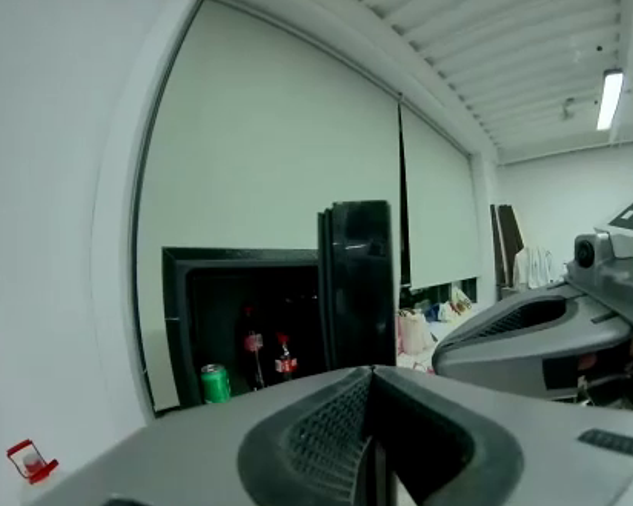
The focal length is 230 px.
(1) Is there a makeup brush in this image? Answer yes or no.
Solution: no
